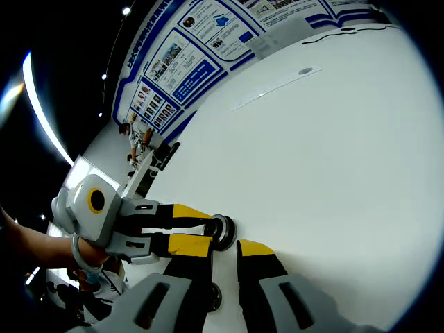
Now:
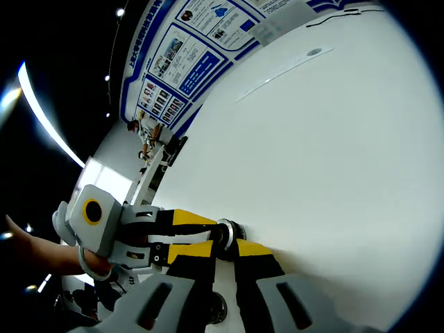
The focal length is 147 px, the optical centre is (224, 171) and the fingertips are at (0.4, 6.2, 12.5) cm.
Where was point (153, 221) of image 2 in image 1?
[153, 214]
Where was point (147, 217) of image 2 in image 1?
[147, 210]
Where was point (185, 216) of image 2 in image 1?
[184, 210]
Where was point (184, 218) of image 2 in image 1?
[183, 212]
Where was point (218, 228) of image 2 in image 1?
[213, 222]
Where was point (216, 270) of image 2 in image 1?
[213, 263]
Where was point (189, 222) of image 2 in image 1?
[187, 215]
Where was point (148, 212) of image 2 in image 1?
[148, 206]
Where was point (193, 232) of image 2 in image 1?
[190, 226]
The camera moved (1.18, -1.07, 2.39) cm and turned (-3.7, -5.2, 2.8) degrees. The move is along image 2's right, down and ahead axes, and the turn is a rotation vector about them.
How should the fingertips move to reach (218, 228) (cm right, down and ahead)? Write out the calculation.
In image 1: (213, 222)
Lens distortion: too large to triangulate
Estimated depth: about 13.7 cm
Right of the camera: about -0.6 cm
Down from the camera: about 5.7 cm
From the fingertips = (right, down, depth) - fingertips = (-0.6, 5.7, 13.7) - (0.4, 6.2, 12.5) = (-1.0, -0.5, 1.2) cm
Is that point where the fingertips would close? maybe
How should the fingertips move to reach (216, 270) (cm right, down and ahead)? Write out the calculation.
In image 1: (213, 263)
Lens distortion: too large to triangulate
Estimated depth: about 13.6 cm
Right of the camera: about -1.0 cm
Down from the camera: about 11.0 cm
From the fingertips = (right, down, depth) - fingertips = (-1.0, 11.0, 13.6) - (0.4, 6.2, 12.5) = (-1.4, 4.8, 1.1) cm
Is that point where the fingertips would close? no
